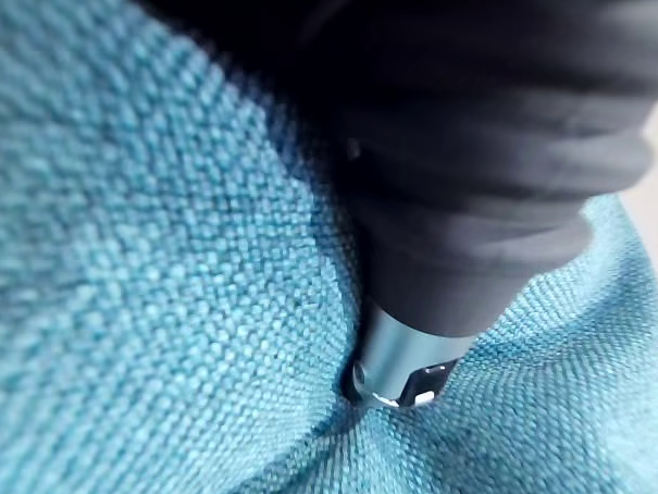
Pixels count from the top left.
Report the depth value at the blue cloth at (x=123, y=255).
48 mm
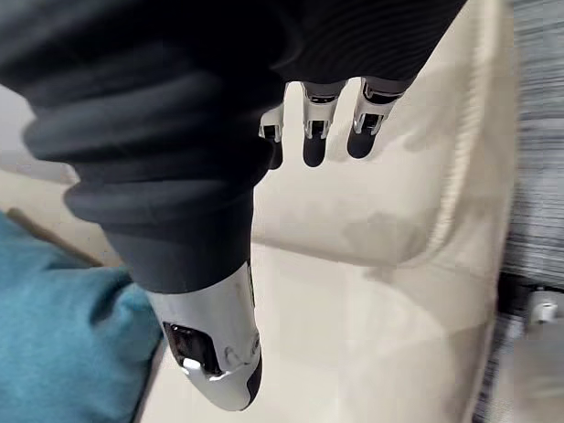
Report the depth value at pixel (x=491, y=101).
214 mm
